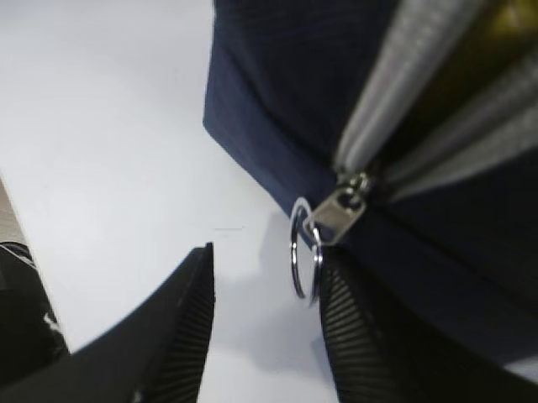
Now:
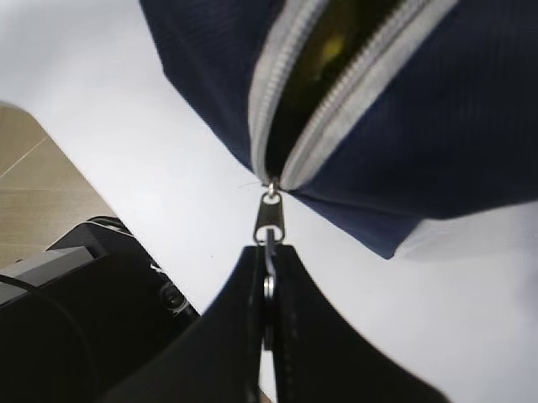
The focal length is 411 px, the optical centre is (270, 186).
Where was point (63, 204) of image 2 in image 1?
out of view
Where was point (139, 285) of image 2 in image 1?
[32, 338]
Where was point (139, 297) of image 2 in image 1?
[26, 352]
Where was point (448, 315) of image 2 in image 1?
out of view
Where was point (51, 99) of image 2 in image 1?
out of view
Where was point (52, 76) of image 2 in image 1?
[7, 21]
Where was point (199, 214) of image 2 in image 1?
[150, 248]
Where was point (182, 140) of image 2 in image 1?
[157, 143]
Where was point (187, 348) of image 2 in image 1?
on the gripper
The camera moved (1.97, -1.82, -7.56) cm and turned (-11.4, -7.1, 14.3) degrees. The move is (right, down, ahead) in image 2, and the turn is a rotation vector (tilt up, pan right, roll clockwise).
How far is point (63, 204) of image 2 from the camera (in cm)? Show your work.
Match in image 1: out of view, so can't triangulate
Depth ~ 101.8 cm
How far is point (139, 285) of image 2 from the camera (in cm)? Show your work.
Match in image 1: (32, 338)
Lens distortion: small
Corrected for the turn = (32, 338) rotated by (11.4, 7.1, -14.3) degrees = (137, 287)
Parallax in x = 137 - 139 = -2 px, too small to triangulate
Depth ~ 81.4 cm
